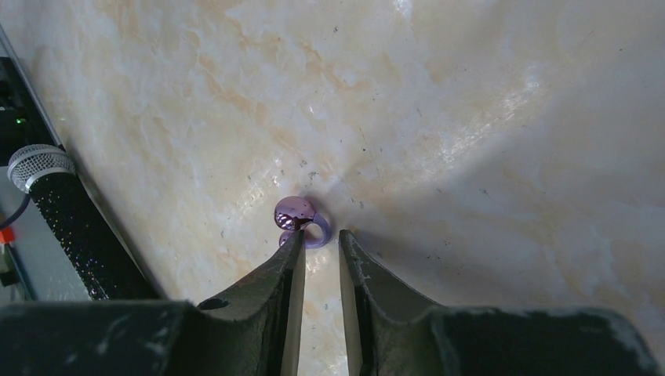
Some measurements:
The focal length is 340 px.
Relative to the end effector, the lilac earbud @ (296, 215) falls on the left.
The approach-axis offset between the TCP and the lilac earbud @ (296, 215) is 1 cm.
